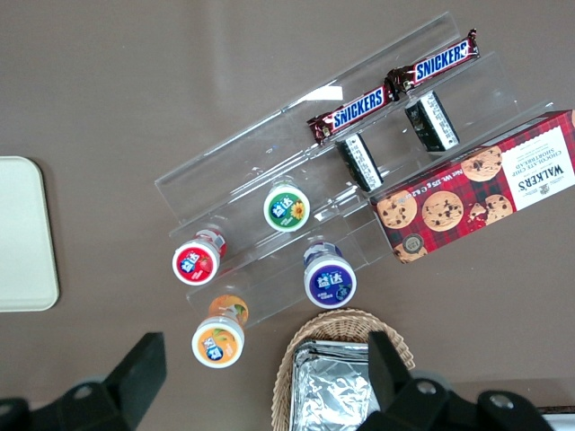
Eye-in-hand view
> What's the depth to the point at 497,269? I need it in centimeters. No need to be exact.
61 centimeters
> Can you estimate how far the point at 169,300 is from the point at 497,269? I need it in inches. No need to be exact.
22 inches
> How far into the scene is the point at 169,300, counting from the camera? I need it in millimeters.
615 millimeters
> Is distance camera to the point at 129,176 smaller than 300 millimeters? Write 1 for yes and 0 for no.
0
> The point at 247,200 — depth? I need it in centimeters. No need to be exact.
57 centimeters
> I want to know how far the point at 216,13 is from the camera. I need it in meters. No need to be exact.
0.53 meters
